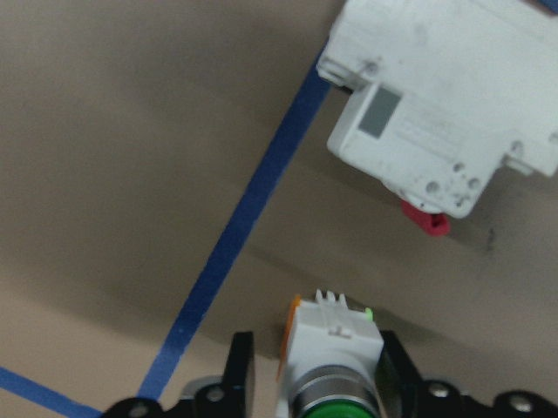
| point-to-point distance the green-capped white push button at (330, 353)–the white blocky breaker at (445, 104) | 9.4 centimetres. |
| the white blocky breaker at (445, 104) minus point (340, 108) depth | -3.1 centimetres. |
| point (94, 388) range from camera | 18.8 centimetres. |
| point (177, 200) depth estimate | 16.8 centimetres. |
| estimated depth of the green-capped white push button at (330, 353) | 14.5 centimetres. |
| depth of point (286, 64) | 15.7 centimetres. |
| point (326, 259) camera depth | 17.4 centimetres. |
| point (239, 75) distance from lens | 15.7 centimetres. |
